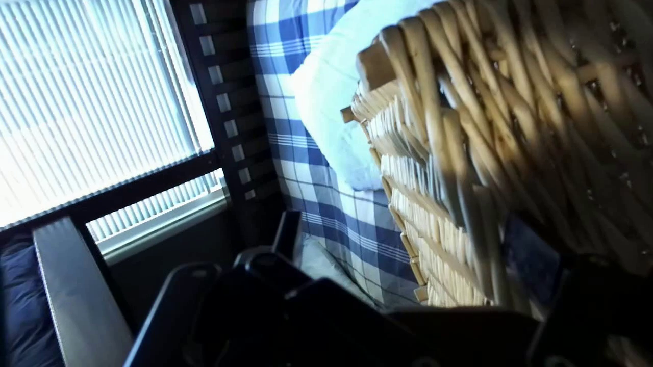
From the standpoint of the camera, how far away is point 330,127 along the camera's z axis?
1001 millimetres

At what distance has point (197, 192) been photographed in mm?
1484

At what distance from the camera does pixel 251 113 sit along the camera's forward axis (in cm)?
149.4

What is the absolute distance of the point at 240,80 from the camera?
4.739ft

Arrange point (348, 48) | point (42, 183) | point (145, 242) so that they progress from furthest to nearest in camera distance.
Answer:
point (145, 242), point (42, 183), point (348, 48)

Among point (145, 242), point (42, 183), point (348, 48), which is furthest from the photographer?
point (145, 242)

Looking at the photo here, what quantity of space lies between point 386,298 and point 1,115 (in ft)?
4.12

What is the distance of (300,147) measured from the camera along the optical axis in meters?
1.34

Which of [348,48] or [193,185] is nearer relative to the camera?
[348,48]

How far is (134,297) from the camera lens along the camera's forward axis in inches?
53.07

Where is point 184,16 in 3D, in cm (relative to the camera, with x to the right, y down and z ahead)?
(-48.6, -56.6, 125.6)

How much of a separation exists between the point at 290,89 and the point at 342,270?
0.68m

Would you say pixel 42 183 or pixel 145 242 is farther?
pixel 145 242

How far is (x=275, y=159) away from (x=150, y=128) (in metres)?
0.47

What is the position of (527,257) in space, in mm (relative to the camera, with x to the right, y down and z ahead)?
(74, 27, 140)

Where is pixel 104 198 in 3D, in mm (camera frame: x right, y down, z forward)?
(-720, 43, 1199)

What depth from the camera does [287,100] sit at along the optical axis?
1292mm

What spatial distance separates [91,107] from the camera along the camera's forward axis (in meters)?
1.17

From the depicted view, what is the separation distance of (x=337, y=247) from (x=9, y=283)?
942 mm

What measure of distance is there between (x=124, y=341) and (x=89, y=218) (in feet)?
2.38

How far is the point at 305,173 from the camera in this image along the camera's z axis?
4.547 feet

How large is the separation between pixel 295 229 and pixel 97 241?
1366 millimetres

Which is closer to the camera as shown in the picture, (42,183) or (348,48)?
(348,48)
